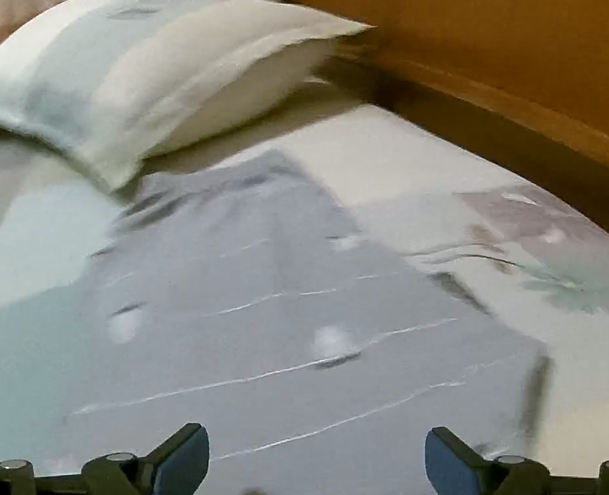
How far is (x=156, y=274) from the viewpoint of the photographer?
0.995 feet

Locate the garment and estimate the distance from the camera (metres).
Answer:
[270, 324], 0.248 metres

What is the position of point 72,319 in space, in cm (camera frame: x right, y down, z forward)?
(-14.0, 3.9, 26.9)

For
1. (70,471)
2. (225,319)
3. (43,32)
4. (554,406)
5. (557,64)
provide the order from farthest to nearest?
(43,32), (557,64), (225,319), (554,406), (70,471)

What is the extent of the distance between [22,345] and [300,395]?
0.172 m

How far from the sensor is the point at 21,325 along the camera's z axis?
27.0cm

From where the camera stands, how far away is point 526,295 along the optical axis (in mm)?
286

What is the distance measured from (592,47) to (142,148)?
16.33 inches

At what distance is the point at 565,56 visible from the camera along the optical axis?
38.6 centimetres

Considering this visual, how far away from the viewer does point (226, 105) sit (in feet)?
1.717

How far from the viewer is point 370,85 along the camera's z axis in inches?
28.01

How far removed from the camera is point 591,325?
0.858ft

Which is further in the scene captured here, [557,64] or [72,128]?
[72,128]

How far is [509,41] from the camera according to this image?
44.7 cm

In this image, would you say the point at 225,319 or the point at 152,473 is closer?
the point at 152,473

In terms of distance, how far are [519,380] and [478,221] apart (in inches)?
7.17

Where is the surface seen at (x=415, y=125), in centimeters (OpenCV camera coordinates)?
(14.3, -16.4, 62.4)

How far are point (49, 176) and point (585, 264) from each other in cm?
54.1
